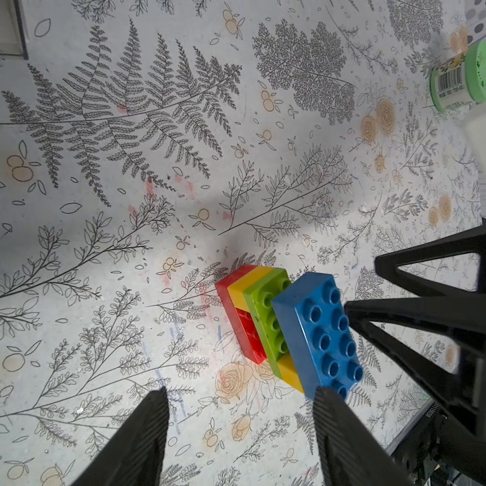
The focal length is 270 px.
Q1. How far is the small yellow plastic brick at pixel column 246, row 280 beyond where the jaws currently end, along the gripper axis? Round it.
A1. 9 cm

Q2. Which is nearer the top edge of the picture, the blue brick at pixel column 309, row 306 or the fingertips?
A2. The blue brick at pixel column 309, row 306

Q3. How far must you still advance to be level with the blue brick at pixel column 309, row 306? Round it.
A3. 5 cm

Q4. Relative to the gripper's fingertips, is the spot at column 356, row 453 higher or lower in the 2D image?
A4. Lower

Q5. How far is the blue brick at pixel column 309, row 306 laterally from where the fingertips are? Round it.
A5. 4 cm to the right

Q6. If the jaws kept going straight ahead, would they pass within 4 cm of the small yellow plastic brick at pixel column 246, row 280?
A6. Yes

